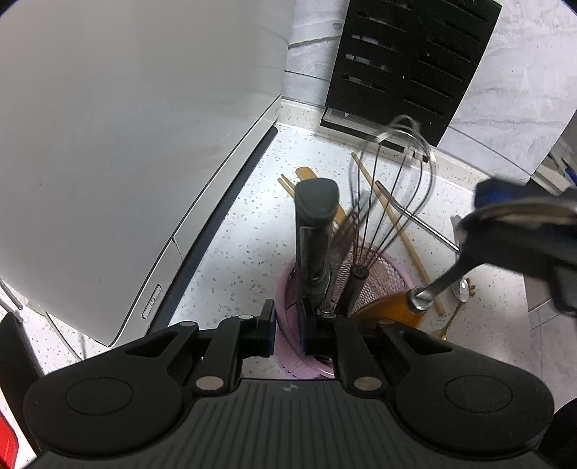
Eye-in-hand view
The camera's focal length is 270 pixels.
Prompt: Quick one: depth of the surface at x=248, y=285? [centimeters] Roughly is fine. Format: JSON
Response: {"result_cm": 25}

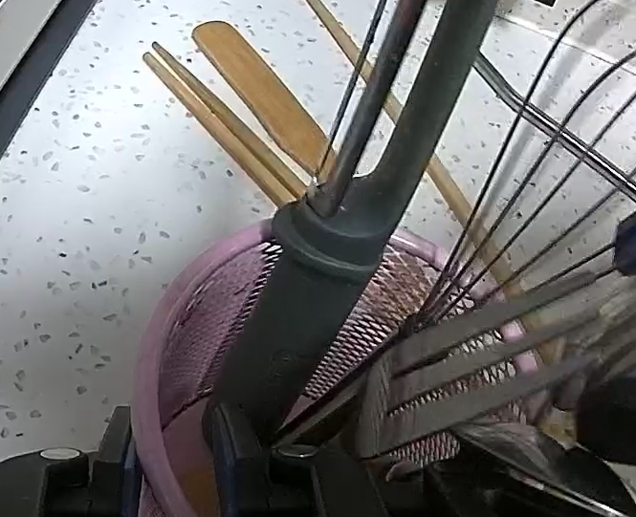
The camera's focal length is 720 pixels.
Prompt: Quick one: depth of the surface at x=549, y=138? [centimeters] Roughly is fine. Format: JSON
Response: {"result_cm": 36}

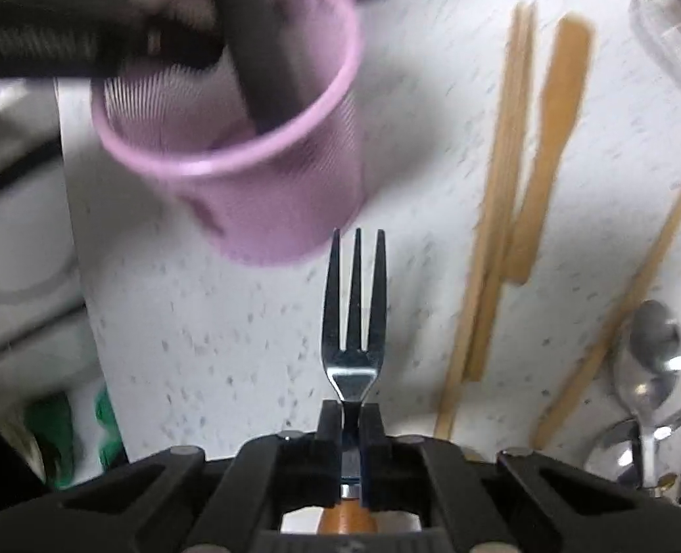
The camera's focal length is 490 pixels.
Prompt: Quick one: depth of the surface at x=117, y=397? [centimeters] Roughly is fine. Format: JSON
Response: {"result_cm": 21}

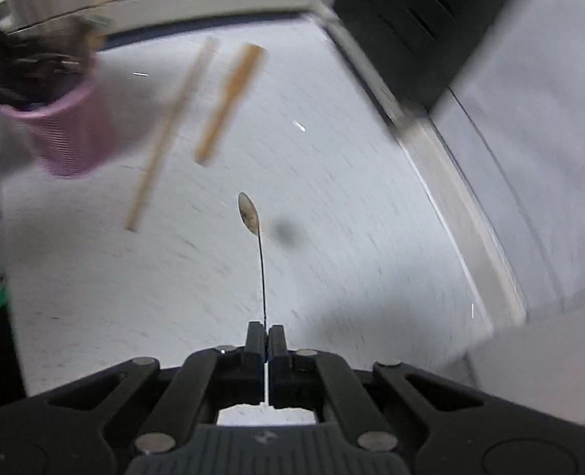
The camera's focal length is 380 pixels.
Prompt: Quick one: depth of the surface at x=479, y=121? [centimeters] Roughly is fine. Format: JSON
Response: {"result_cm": 31}

